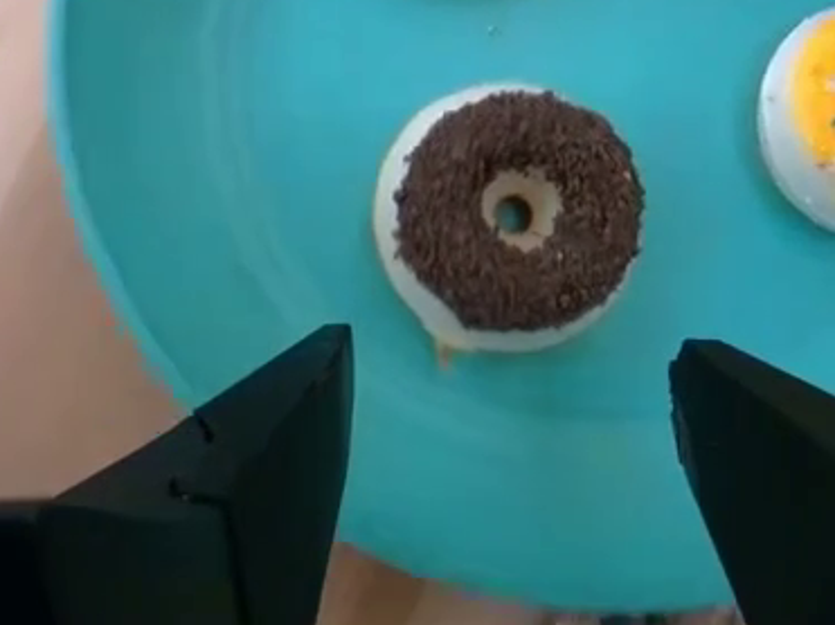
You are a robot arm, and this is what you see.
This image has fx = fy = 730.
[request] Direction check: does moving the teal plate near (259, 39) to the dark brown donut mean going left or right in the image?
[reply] right
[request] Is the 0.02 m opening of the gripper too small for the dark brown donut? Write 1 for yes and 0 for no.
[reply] 1
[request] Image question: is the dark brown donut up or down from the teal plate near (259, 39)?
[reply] down
